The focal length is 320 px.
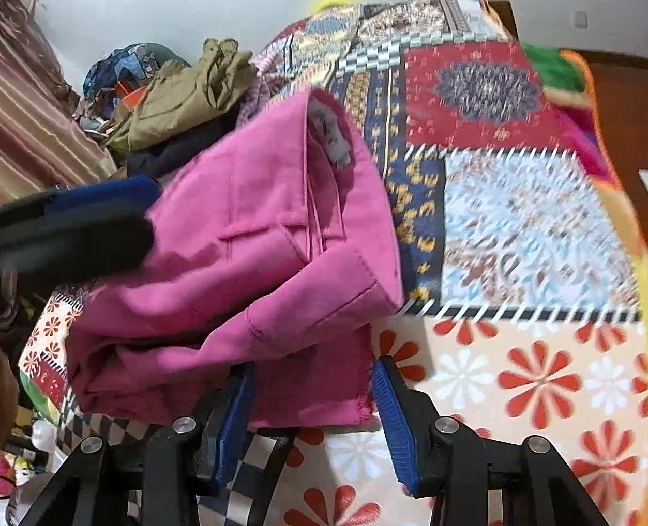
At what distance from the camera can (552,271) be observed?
0.469 feet

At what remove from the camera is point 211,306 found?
0.12 meters

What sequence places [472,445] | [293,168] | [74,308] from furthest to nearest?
[74,308] → [293,168] → [472,445]

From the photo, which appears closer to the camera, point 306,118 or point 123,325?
point 123,325

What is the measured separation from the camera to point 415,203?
223 millimetres

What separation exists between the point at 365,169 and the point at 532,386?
0.16 meters

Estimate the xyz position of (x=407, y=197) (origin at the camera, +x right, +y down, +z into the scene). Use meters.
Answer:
(0.063, -0.050, 0.232)

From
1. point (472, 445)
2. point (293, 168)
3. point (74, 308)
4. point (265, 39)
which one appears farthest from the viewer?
point (265, 39)

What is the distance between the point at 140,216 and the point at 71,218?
0.063 feet

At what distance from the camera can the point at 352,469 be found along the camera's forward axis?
0.360 feet

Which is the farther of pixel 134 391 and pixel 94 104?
pixel 94 104

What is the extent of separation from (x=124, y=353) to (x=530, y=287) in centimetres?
19.9

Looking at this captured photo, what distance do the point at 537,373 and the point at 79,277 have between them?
0.17 m

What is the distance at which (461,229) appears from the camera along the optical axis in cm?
18.6

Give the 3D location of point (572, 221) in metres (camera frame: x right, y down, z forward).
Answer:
(0.157, -0.030, 0.156)

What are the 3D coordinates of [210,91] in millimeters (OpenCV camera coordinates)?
(-152, -240, 376)

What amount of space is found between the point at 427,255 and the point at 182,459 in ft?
0.54

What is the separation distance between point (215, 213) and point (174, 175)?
375 mm

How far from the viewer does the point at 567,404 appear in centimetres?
9.8

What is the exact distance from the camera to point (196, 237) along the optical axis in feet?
0.53

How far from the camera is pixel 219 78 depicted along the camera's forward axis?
0.40 m

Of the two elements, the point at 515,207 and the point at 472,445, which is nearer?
the point at 472,445

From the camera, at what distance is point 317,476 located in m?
0.11
